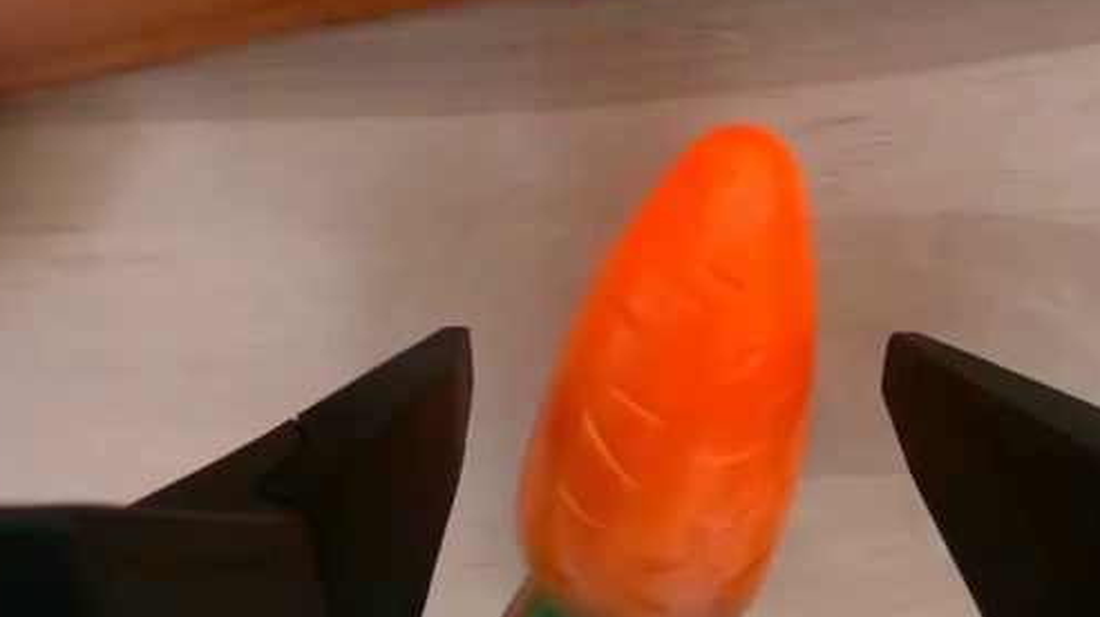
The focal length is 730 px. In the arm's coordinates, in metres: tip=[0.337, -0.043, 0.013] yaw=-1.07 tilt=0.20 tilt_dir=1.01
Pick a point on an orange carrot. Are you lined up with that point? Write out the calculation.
Orange carrot: at (671, 378)
Where the gripper would land: (674, 363)
Offset right in the image: about 0.000 m
Offset up in the image: about 0.002 m
Image right, in the arm's axes = (cos(yaw), sin(yaw)) = (cos(-1.07), sin(-1.07)) = (0.480, -0.877)
Image up, in the arm's axes = (-sin(yaw), cos(yaw)) = (0.877, 0.480)
Move = offset right * image right + offset up * image up = 0.000 * (0.480, -0.877) + 0.002 * (0.877, 0.480) = (0.002, 0.001) m
New position = tip + move = (0.337, -0.043) + (0.002, 0.001) = (0.339, -0.042) m
Length of the move = sqrt(0.002^2 + 0.001^2) = 0.002 m
Lined up (within 0.02 m)? 0.002 < 0.02, so yes
